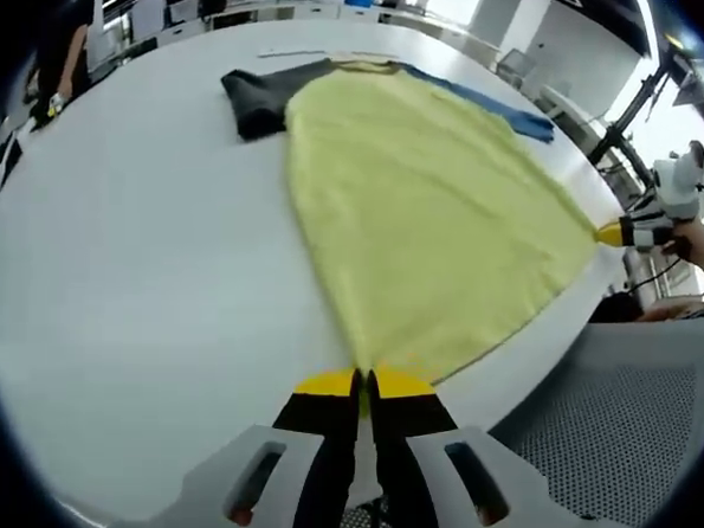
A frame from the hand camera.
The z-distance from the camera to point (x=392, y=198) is 18.5 cm.
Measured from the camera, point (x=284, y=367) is 12.3 cm away.
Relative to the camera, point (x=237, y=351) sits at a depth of 12.3 cm.
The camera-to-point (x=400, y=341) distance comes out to 13.7 cm.
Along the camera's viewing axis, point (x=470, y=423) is 11.7 cm out.
